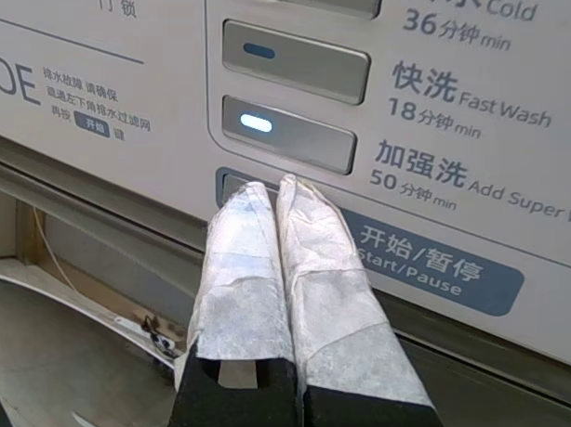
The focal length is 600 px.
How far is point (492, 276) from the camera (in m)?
0.116
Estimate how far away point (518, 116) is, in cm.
9.5
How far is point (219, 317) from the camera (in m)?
0.092
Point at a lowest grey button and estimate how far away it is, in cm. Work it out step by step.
Position in the image: (290, 135)
Edge pixels: (222, 114), (352, 155)
Span in the image = sqrt((352 - 222)**2 + (155 - 114)**2) = 136 px
Actual span ~ 2.9 cm
Depth = focal length * actual span / span in the image = 600 * 2.9 / 136 = 12.8 cm
